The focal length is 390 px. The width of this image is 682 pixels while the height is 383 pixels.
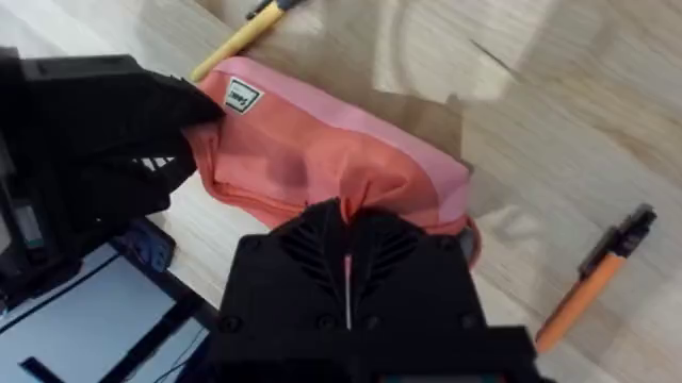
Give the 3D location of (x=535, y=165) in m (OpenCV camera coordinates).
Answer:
(0.120, -0.013, 0.247)

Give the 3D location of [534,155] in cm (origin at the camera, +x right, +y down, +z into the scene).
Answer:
(11.8, -1.9, 24.4)

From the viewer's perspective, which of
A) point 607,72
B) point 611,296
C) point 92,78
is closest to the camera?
point 92,78

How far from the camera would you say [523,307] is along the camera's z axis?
30.6 cm

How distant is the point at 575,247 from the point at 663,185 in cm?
6.4

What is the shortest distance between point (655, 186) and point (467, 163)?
0.105 metres

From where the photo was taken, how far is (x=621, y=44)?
19.8 centimetres

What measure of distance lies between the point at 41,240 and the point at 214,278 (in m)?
0.297

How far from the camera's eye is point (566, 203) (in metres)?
0.250

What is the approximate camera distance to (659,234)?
0.236 metres

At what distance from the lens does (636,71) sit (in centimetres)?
20.1

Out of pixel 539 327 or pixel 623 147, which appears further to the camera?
pixel 539 327

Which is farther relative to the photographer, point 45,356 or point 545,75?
point 45,356

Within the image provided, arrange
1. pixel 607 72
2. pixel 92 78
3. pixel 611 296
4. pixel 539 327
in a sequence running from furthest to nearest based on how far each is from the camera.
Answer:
pixel 539 327
pixel 611 296
pixel 607 72
pixel 92 78

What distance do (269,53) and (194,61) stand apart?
0.076 m

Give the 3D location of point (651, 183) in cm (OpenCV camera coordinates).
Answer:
(17.6, -0.1, 22.4)

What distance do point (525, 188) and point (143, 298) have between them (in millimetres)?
2314

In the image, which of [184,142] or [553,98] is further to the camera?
[184,142]

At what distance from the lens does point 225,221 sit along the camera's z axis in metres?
0.415

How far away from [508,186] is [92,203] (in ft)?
0.826

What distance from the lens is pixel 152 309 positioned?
212.0 centimetres

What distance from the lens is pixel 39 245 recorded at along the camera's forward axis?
0.196 metres

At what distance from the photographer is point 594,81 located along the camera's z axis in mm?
211
